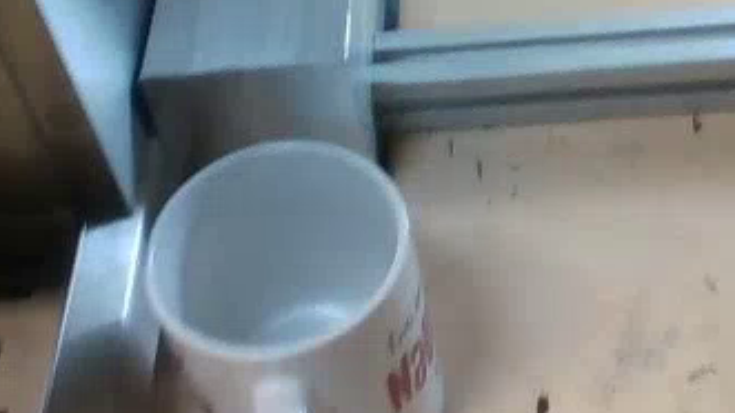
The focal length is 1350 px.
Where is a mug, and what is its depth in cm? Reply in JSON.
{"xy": [360, 385], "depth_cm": 39.8}
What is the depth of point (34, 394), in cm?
42.7
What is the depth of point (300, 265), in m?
0.460
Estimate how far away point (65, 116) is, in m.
0.447
